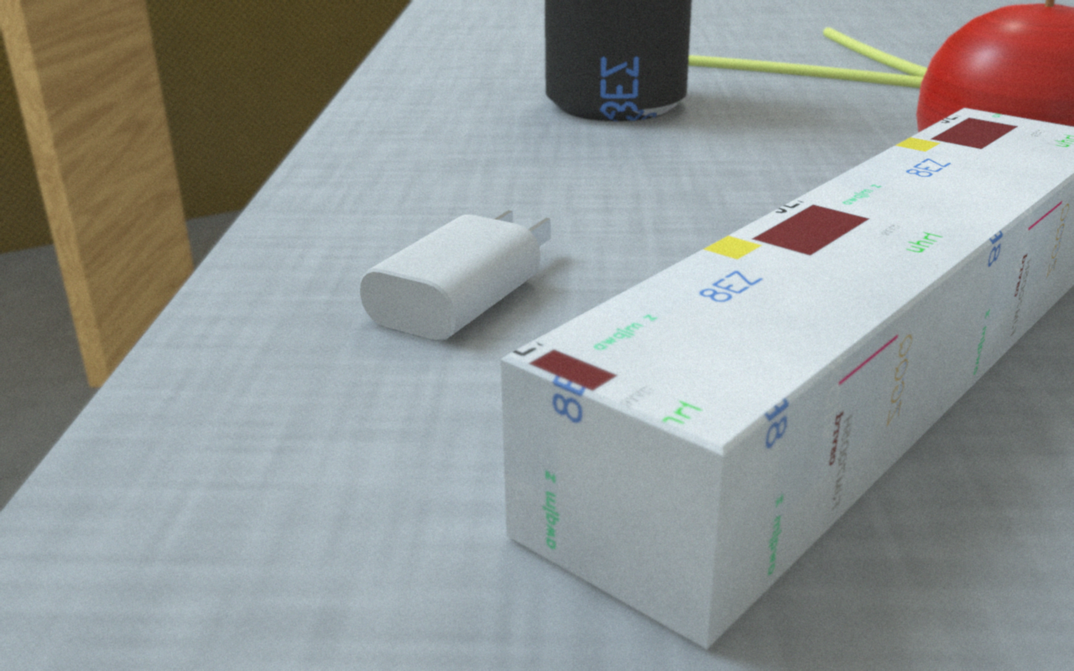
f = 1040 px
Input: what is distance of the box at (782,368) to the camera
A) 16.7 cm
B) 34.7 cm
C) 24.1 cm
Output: A
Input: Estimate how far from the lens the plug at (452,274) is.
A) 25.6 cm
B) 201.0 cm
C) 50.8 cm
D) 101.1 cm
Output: A
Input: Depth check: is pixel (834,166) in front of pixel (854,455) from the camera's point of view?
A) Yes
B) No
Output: B
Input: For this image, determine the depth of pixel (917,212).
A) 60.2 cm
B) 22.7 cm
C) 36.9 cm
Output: B
